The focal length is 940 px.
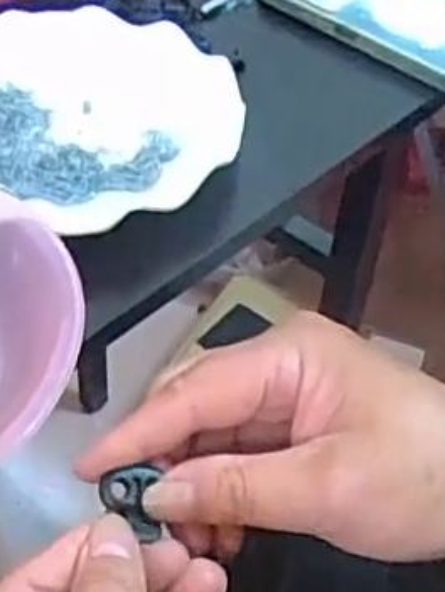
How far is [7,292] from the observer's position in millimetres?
407

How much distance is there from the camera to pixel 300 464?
0.910 feet

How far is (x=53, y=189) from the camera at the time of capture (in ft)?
1.51

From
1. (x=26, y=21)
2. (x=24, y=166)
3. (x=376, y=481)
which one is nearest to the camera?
(x=376, y=481)

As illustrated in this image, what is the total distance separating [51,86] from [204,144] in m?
0.10

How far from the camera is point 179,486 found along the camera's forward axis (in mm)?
288

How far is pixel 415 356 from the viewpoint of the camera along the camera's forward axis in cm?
126.5

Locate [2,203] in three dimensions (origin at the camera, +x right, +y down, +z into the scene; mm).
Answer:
(-102, -43, 430)

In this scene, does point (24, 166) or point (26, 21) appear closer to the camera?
point (24, 166)

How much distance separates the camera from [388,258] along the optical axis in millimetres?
1424

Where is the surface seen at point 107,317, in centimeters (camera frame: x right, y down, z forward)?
(-5.3, 1.0, 42.6)

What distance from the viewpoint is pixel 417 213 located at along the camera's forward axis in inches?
56.59

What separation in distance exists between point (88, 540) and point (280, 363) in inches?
3.15

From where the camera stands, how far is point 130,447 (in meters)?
0.29

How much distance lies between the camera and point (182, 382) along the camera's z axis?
28.9cm

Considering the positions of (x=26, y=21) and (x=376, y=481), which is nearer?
(x=376, y=481)

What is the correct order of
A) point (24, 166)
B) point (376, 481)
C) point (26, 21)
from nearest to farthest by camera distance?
point (376, 481)
point (24, 166)
point (26, 21)

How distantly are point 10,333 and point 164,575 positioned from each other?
0.15 m

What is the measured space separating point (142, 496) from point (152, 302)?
0.16 meters

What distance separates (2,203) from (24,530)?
1.560 feet

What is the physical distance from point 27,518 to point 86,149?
441mm

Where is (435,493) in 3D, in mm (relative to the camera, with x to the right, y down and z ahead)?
(61, 57, 274)
